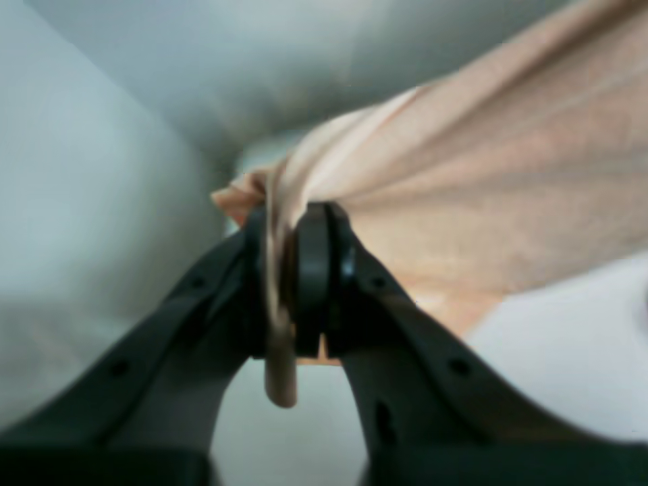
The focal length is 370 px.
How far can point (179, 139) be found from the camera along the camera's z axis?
0.646 m

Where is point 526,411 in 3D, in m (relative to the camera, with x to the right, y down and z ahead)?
(0.030, 0.025, 0.056)

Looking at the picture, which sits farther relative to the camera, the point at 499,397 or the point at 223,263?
the point at 223,263

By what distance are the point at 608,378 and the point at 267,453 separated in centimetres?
37.0

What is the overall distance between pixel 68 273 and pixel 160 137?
0.275m

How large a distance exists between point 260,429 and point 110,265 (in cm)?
32.4

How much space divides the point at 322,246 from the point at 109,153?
55.9 cm

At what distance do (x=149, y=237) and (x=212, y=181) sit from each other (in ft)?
0.617

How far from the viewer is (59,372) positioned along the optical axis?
452 mm

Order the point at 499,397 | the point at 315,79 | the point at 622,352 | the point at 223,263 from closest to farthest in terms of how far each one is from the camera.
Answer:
the point at 499,397 → the point at 223,263 → the point at 622,352 → the point at 315,79

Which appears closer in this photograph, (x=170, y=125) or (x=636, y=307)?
(x=636, y=307)

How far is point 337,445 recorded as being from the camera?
0.419m

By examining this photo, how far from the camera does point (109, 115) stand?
533mm

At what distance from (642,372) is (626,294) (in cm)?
7.1

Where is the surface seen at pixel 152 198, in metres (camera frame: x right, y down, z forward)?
(-0.291, -0.075, 0.599)

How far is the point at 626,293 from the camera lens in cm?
36.3

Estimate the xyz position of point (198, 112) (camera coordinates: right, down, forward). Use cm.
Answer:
(-20.7, -21.6, 59.2)

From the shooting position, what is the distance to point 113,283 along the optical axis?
53.1 centimetres

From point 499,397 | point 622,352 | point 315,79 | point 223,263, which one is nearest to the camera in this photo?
point 499,397

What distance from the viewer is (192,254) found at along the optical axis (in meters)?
0.671

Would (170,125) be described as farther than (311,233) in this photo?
Yes

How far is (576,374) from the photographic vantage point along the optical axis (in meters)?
0.353

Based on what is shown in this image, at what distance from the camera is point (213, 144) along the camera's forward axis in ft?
2.188
